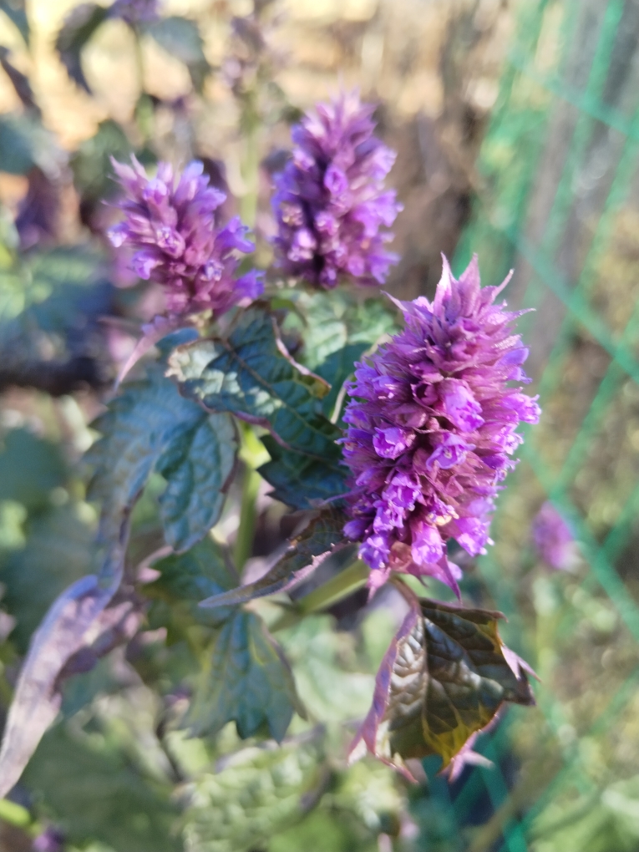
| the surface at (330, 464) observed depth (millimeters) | 156 |
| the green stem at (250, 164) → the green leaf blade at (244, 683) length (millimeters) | 138 |
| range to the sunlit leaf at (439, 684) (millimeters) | 148 |
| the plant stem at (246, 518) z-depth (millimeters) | 194 |
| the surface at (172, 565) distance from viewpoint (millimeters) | 178 |
